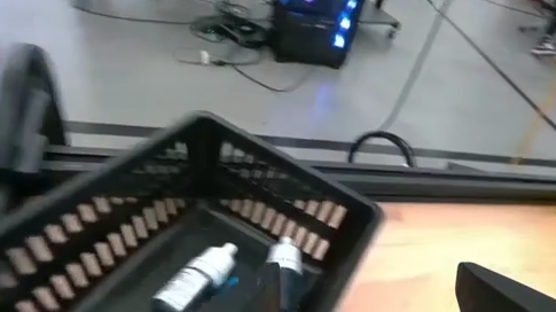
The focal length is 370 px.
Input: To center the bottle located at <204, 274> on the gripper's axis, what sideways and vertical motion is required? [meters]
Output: Left by 0.07m, then down by 0.03m
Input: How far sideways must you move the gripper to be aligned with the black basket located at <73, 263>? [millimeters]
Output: Left by 117mm
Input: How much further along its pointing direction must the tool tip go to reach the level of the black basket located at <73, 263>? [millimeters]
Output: Approximately 38mm
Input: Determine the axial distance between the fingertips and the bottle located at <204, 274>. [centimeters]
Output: Approximately 6cm
